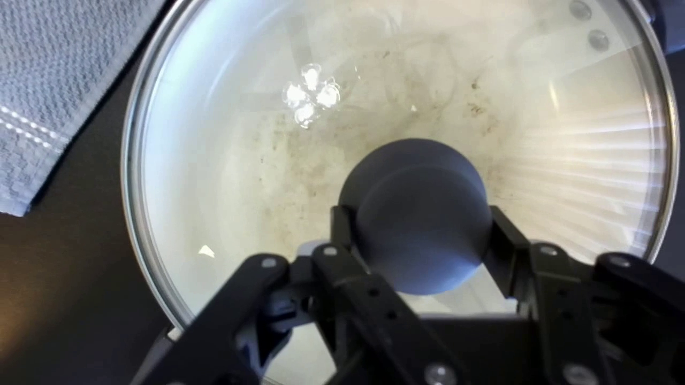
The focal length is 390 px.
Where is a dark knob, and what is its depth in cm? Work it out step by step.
Pixel: (417, 214)
Edges: (367, 155), (472, 272)
Span in pixels = sqrt((472 - 367)**2 + (272 - 155)**2) = 157 px
Actual span ~ 6.4 cm
Distance = focal length * actual span / span in pixels = 390 * 6.4 / 157 = 15.9 cm
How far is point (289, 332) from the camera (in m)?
0.120
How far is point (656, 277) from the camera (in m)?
0.111
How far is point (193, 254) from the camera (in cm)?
23.7
